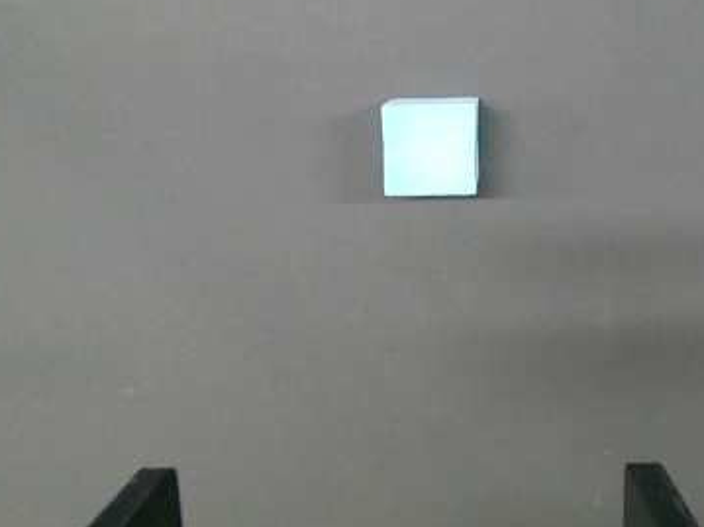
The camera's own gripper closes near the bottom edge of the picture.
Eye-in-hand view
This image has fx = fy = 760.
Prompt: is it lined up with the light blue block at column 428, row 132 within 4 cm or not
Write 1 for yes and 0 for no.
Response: 0

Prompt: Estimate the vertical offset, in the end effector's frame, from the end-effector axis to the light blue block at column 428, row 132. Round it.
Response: up 4 in

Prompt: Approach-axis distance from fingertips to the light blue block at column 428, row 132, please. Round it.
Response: 13 in

